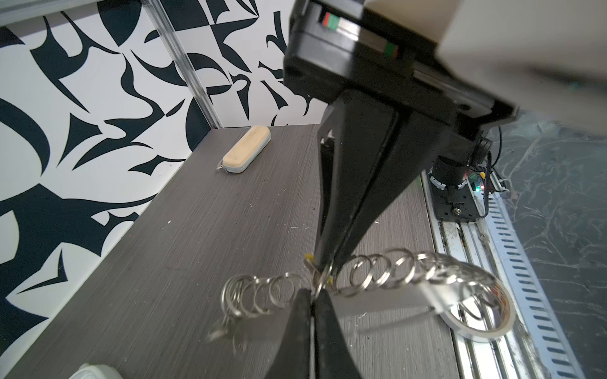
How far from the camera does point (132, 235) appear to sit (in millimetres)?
528

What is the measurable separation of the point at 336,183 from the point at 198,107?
2.895ft

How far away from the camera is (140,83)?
1.982 ft

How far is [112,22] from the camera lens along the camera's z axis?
0.536 meters

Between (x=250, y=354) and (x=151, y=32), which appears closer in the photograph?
(x=250, y=354)

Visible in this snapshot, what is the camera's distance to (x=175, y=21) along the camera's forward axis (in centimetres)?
64.9

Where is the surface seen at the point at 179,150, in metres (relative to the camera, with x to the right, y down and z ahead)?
(-0.453, -0.099, 0.728)

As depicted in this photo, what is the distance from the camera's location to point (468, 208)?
40.1 centimetres

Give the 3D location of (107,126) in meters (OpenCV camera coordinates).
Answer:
(-0.513, -0.129, 0.532)

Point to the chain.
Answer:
(394, 268)

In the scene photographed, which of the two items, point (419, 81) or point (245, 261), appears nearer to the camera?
point (419, 81)

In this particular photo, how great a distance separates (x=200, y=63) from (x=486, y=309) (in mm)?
938

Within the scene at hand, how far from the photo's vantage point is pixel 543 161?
448 millimetres

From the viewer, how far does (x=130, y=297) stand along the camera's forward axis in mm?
416

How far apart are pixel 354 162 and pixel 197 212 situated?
1.819ft

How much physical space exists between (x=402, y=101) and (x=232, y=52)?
29.64 inches

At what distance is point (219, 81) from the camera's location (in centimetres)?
75.3

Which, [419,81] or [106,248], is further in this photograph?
[106,248]
